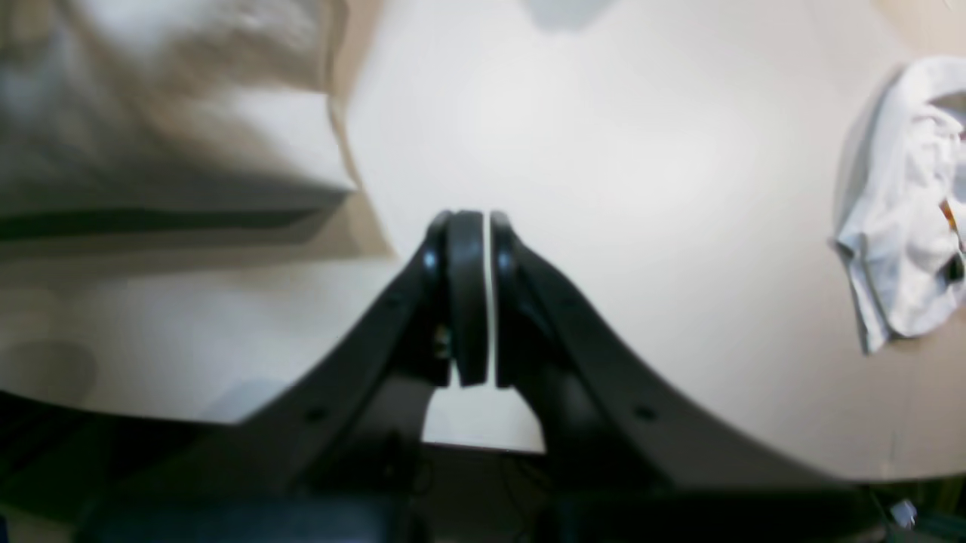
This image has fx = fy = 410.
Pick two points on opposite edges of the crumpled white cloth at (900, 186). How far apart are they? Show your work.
True size ≈ 25.9 cm
Edges: (900, 72), (900, 336)
Apparent size = 336 - 72 = 264 px
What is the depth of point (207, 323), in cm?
18.4
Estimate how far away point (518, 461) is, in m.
0.242
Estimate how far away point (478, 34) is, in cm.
23.2
